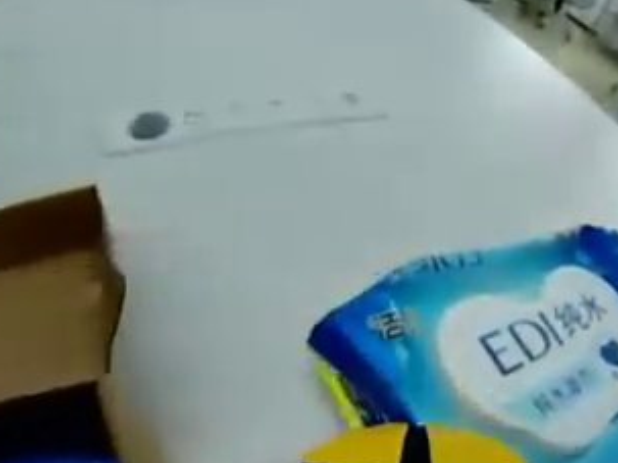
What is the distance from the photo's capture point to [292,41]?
531 mm

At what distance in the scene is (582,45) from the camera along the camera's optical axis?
3.182 metres

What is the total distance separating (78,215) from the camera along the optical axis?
0.270 m

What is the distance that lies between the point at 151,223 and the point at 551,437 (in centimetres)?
29.2

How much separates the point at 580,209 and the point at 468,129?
6.26 inches

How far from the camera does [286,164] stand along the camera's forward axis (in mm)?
375

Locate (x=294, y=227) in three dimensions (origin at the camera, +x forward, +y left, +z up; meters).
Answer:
(0.331, 0.011, 0.003)

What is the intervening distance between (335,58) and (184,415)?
0.448 m

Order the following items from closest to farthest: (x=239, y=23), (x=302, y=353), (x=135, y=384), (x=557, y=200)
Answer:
1. (x=135, y=384)
2. (x=302, y=353)
3. (x=557, y=200)
4. (x=239, y=23)

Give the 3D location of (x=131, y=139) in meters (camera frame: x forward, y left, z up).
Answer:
(0.369, 0.168, 0.080)

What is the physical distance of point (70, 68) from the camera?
1.421 ft

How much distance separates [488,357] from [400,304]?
32 mm

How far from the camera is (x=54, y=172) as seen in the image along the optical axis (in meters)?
0.332

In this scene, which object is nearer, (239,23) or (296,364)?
(296,364)

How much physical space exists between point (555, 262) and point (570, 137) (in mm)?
437

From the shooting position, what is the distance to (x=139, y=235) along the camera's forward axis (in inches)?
12.04

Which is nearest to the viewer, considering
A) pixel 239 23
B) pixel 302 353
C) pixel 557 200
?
pixel 302 353

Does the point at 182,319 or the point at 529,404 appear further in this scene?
the point at 182,319

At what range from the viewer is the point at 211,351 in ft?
0.846

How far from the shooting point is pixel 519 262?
15.5 cm

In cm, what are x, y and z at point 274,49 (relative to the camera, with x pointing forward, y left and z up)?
(51.0, 5.3, 22.6)

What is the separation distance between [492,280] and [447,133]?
1.129 ft

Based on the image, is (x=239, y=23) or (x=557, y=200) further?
(x=239, y=23)
